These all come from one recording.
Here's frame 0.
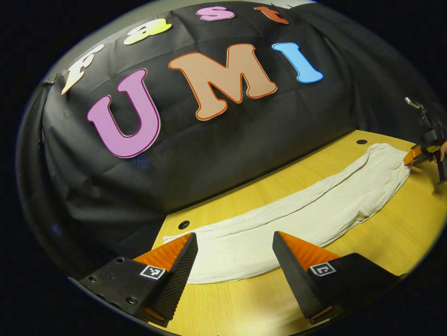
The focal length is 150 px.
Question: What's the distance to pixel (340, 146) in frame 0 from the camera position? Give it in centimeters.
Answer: 48.6

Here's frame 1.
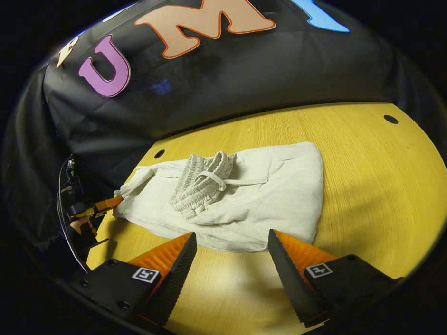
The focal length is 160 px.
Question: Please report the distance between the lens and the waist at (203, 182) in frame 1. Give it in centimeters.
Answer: 25.7

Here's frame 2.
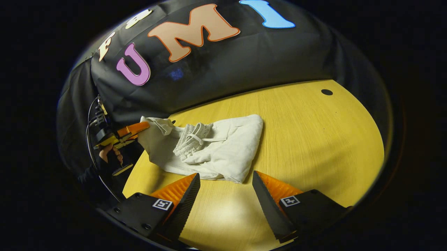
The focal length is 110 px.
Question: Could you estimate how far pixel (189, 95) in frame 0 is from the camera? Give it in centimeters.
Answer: 41.3

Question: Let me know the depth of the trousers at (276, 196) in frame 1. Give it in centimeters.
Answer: 20.5

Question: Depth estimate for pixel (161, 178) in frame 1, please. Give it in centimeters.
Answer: 43.3

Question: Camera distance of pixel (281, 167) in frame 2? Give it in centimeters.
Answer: 21.8

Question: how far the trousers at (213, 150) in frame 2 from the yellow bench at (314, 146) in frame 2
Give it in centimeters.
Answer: 26.5

